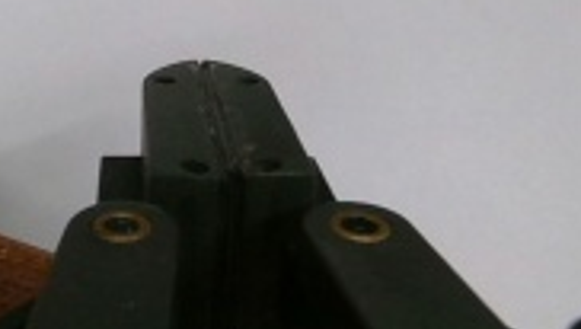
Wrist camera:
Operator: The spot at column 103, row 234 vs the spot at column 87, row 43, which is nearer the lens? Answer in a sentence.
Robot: I'd say the spot at column 103, row 234.
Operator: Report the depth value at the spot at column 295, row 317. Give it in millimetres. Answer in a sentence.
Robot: The spot at column 295, row 317 sits about 81 mm away.
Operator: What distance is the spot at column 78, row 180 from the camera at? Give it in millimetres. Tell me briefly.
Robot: Depth: 141 mm.
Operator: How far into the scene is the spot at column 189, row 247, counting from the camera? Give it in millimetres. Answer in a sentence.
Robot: It's about 81 mm away.
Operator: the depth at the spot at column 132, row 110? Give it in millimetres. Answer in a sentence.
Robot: The camera is 152 mm from the spot at column 132, row 110.
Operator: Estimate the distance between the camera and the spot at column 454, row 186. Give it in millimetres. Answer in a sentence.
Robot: The camera is 174 mm from the spot at column 454, row 186.
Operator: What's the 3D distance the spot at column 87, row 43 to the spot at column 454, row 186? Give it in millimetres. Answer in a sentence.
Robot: I'd say 93 mm.
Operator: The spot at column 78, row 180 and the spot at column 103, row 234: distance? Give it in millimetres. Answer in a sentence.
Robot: I'd say 74 mm.
